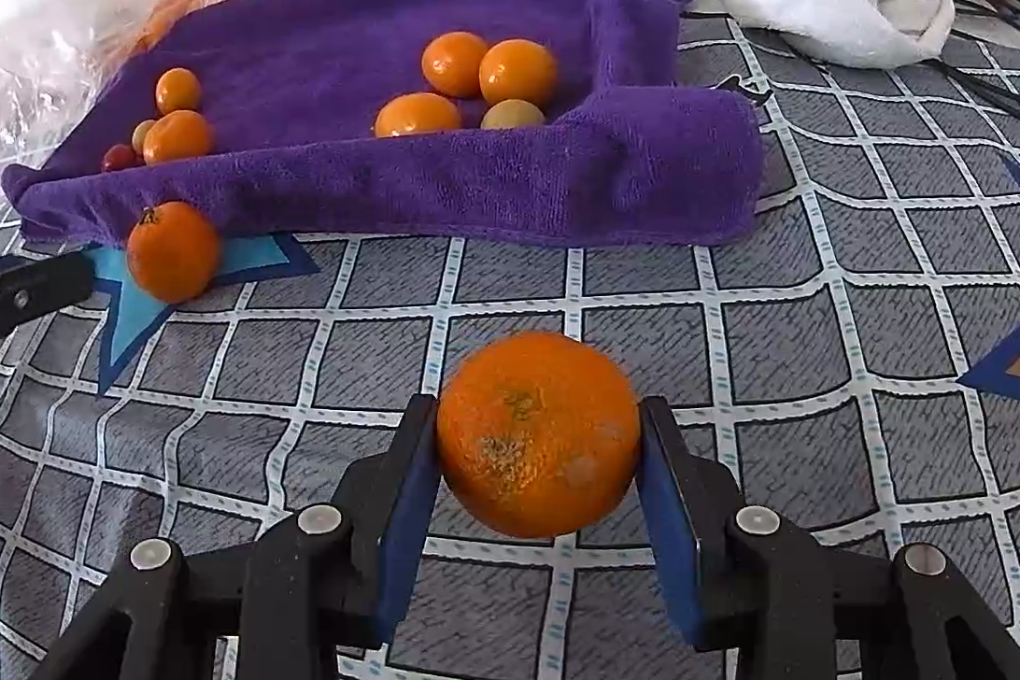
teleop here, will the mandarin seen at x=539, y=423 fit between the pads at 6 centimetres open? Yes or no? yes
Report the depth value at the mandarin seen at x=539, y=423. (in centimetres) 9.9 centimetres
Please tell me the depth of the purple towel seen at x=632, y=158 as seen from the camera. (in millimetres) 178 millimetres
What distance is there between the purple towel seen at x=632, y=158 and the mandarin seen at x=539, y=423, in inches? 4.1 inches
